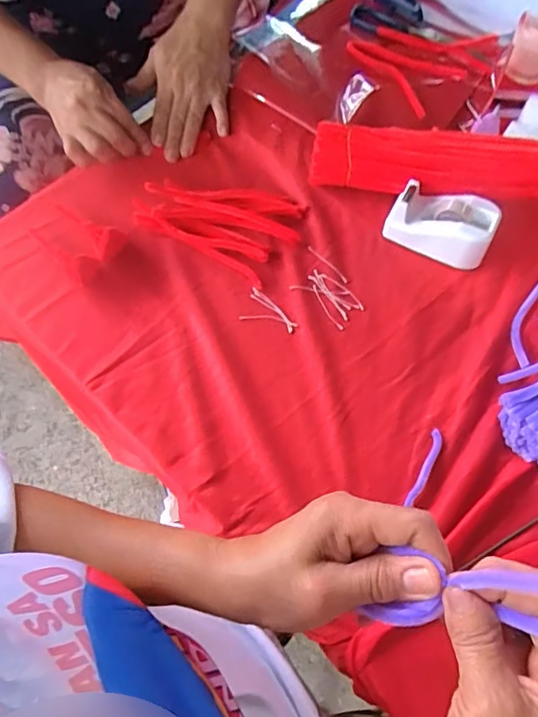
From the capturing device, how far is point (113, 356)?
51.5 cm

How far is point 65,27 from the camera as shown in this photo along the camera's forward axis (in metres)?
0.775

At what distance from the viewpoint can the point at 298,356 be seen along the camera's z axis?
504 millimetres

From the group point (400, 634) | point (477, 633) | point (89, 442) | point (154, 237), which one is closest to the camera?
point (477, 633)

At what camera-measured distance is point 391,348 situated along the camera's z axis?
0.498m

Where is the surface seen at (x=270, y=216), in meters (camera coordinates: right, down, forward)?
(0.004, -0.148, 0.573)

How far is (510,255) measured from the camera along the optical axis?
0.520 meters

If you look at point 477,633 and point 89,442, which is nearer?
point 477,633

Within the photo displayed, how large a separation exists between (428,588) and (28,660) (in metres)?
0.164

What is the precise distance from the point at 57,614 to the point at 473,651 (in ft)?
0.573

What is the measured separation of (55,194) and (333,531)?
1.738ft

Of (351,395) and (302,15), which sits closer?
(351,395)

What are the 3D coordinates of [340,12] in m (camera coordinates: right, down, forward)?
(0.098, -0.451, 0.737)

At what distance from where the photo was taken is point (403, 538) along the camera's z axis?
23.8 cm

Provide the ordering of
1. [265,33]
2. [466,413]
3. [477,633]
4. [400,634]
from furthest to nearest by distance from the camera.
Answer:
[265,33] → [466,413] → [400,634] → [477,633]

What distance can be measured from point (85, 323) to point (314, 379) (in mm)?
231

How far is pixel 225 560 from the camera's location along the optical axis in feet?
0.869

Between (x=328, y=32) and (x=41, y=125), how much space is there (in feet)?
1.310

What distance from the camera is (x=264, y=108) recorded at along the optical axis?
0.653m

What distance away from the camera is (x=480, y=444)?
44.5 cm

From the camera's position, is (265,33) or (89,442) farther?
(89,442)

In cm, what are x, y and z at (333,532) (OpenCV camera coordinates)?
(3.1, 8.3, 24.0)

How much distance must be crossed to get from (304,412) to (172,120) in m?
0.388
